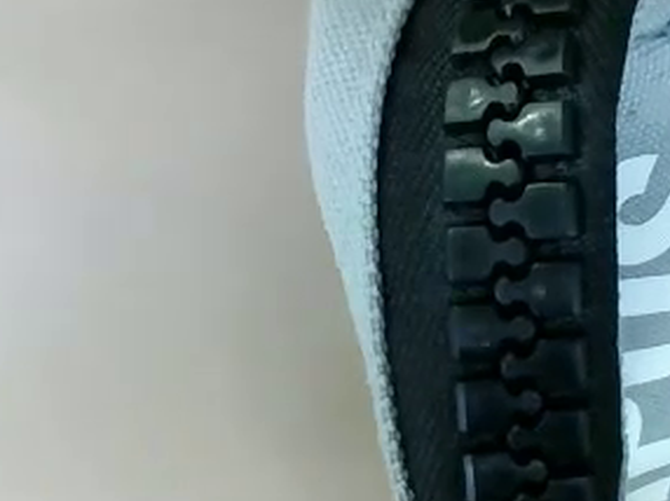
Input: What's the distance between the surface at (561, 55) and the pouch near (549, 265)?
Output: Around 2.0 cm, point to point.
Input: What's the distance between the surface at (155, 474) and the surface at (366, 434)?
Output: Around 7.2 cm, point to point.
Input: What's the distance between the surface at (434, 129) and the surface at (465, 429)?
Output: Around 3.0 cm, point to point.
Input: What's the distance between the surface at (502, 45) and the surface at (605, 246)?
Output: Around 2.2 cm, point to point.
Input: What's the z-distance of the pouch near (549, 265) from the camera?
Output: It's about 7.8 cm away.
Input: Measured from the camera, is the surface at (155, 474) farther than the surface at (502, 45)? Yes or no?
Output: Yes.
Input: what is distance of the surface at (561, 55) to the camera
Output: About 7.7 cm.
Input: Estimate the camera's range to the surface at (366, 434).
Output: Around 23.1 cm.
